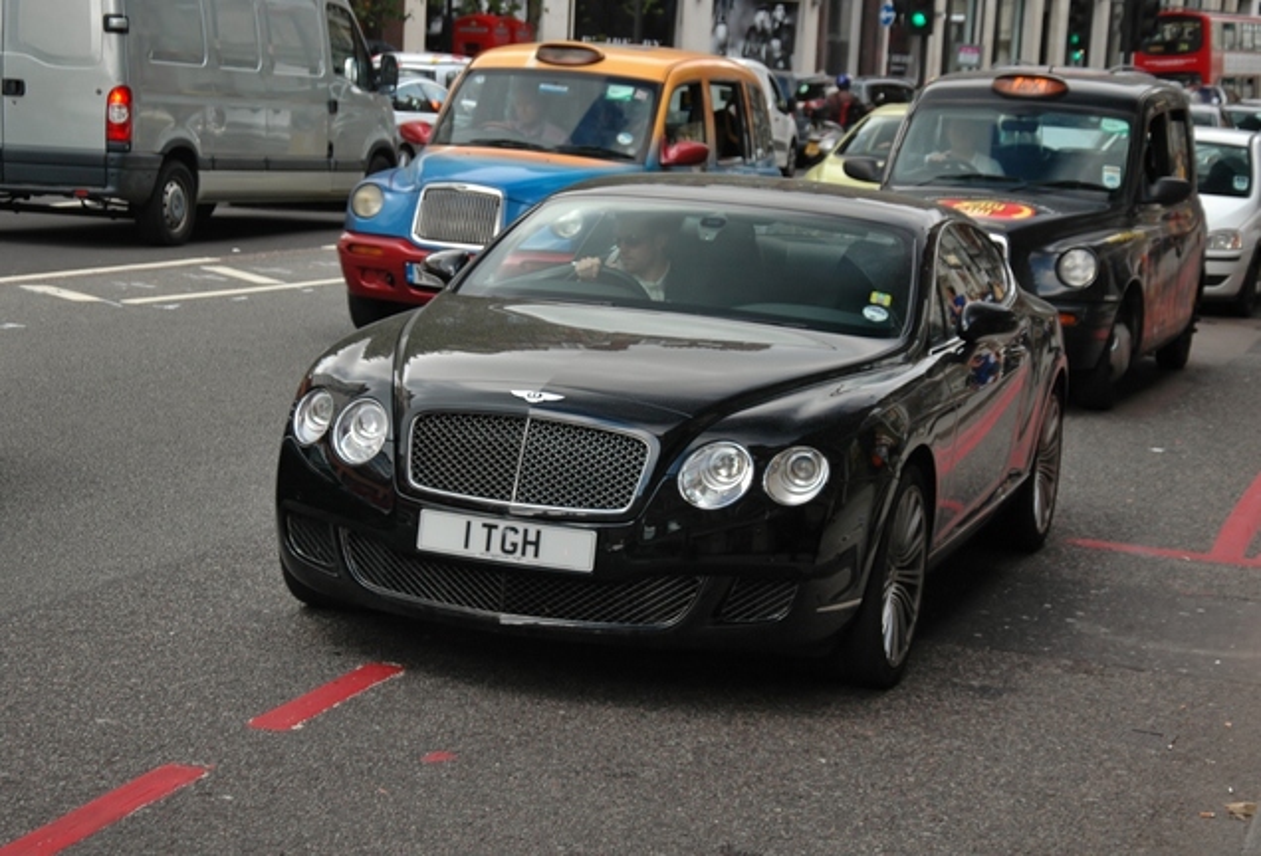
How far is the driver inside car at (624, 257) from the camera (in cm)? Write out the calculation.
Edges: (572, 262), (670, 262)
Actual span: about 31.6 cm
Apparent span = 670 - 572 = 98 px
Focal length: about 2360 px
Depth = focal length * actual span / apparent span = 2360 * 31.6 / 98 = 761.0 cm
